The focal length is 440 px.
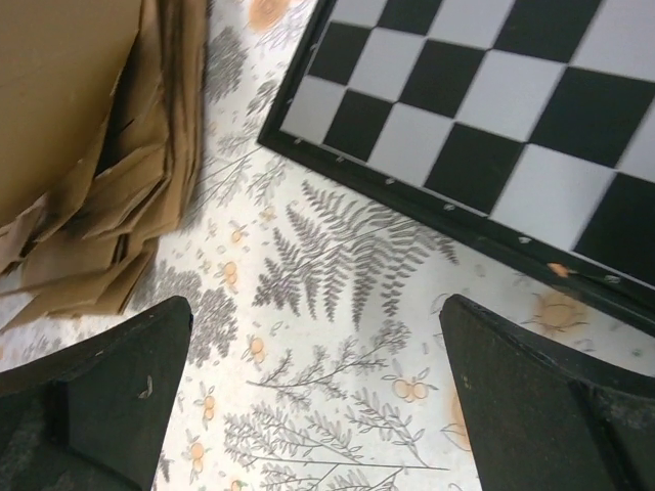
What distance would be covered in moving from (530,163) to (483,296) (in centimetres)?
6.6

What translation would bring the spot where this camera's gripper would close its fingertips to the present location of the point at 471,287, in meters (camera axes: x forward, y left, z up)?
(0.071, -0.075, -0.001)

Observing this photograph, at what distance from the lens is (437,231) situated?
9.19 inches

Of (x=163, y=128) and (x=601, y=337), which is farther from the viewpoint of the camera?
(x=163, y=128)

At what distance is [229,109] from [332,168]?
0.134 m

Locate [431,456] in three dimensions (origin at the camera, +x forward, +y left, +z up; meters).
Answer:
(0.219, -0.052, -0.105)

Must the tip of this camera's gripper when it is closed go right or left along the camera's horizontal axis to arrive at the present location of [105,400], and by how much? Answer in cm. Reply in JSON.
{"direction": "left", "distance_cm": 4.2}

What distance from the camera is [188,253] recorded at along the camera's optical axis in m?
0.347

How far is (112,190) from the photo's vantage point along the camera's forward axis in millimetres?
362

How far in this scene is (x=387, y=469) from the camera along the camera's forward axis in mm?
231

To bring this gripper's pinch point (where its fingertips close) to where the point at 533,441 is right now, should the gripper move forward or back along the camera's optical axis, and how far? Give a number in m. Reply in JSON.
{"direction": "back", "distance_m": 0.062}

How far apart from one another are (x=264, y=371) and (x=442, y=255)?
0.139 m

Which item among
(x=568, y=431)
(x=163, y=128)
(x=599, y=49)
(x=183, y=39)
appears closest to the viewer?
(x=568, y=431)

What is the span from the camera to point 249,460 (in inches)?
11.15

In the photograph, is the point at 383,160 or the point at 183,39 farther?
the point at 183,39

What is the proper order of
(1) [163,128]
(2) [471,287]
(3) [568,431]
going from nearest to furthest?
1. (3) [568,431]
2. (2) [471,287]
3. (1) [163,128]

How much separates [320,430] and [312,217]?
0.128m

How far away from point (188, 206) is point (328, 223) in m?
0.140

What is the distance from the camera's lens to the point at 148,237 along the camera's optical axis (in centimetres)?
34.5

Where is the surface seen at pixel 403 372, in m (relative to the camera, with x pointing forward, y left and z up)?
(0.233, -0.040, -0.067)

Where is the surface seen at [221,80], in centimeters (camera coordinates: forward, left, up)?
(35.3, 8.5, 13.2)

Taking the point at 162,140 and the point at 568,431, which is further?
the point at 162,140

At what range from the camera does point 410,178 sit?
0.223m

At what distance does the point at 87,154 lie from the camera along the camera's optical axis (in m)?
0.341

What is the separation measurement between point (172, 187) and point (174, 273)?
0.229 feet

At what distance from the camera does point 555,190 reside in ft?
0.608

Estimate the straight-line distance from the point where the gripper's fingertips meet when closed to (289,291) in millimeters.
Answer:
137
